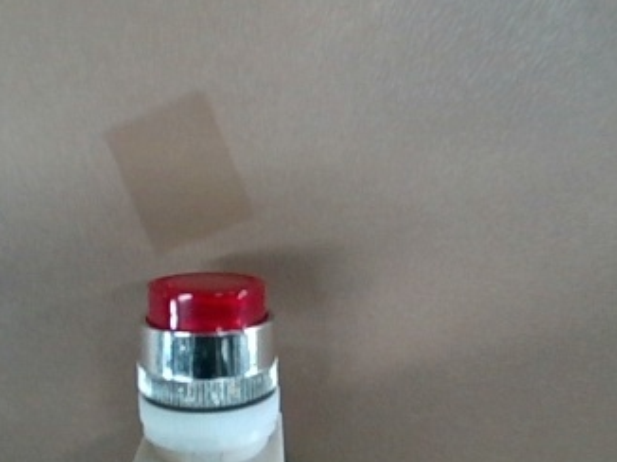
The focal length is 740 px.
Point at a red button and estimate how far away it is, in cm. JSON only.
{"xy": [201, 303], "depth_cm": 13.8}
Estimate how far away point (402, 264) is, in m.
0.161
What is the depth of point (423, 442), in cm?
16.7
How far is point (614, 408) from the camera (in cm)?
16.6
